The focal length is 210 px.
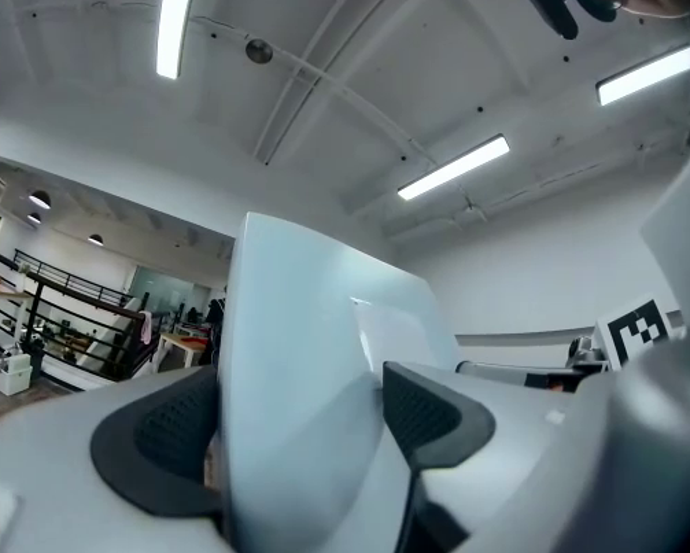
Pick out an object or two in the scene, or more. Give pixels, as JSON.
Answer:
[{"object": "folder", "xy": [309, 331]}]

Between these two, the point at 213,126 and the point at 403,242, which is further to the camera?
the point at 403,242

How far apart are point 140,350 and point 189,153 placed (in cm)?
278.2

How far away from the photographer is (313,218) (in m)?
3.062

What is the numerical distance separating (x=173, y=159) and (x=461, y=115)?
136.37 inches

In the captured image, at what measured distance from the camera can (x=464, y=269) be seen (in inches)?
122.52

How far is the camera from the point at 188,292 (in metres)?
5.490

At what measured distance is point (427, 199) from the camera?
10.378 ft

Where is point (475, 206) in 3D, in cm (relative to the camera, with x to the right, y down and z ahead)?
(175.4, -89.2, 253.5)

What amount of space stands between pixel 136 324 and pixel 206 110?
2.837 meters

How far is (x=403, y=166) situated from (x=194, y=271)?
6111 millimetres

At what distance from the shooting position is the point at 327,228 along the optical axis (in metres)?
3.197

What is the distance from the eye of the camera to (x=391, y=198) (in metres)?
3.274

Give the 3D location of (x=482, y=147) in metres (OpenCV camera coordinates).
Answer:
(1.291, -1.127, 1.579)

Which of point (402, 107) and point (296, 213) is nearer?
point (402, 107)

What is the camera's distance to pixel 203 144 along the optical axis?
2.064 meters

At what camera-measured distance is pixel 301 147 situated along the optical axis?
252.7 centimetres

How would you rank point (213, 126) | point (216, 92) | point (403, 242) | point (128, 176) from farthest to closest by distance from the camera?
point (403, 242), point (213, 126), point (216, 92), point (128, 176)
